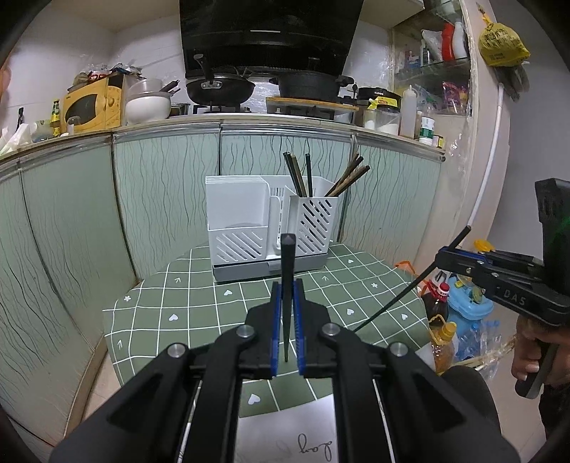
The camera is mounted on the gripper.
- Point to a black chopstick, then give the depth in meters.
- (288,249), 0.096 meters
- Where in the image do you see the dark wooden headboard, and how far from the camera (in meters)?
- I can't see the dark wooden headboard here.
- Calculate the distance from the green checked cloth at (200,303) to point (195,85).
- Estimated: 0.861 meters.
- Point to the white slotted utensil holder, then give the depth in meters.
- (246,228), 0.368 meters
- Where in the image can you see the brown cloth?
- There isn't a brown cloth in this view.
